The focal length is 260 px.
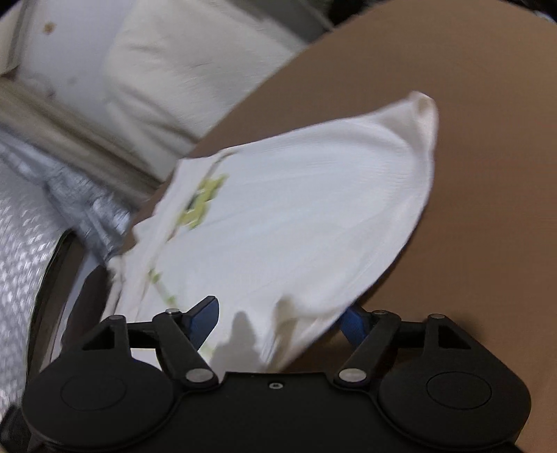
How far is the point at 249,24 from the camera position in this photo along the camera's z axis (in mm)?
636

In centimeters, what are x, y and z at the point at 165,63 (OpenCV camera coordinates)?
(-40.5, -64.7, 73.5)

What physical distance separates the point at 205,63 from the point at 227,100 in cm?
16.6

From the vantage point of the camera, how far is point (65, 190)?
1113 millimetres

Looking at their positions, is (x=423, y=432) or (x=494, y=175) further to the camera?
(x=494, y=175)

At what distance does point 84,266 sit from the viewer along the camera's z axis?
3.743 ft

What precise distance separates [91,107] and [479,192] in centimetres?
196.3

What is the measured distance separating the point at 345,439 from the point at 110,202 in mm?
1569

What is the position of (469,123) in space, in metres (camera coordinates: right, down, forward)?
(0.126, -0.077, 0.124)

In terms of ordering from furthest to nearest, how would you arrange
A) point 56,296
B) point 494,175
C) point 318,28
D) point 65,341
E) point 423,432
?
point 56,296 → point 318,28 → point 65,341 → point 494,175 → point 423,432

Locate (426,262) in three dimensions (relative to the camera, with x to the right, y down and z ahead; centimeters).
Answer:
(8.0, 1.1, 12.5)

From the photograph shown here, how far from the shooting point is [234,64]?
0.732m

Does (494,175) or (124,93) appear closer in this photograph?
(494,175)

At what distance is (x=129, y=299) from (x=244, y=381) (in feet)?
1.673

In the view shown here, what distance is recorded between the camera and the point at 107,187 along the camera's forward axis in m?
1.259

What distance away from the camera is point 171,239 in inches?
16.24

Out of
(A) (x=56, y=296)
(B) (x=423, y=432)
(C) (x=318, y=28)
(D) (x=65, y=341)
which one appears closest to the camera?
(B) (x=423, y=432)

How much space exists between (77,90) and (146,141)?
94.6 cm

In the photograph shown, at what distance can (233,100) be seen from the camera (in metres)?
0.809

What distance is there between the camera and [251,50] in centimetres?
69.1

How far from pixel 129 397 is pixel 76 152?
1.681 meters

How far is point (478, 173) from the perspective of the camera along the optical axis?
11.4cm

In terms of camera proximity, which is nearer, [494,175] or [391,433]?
[391,433]
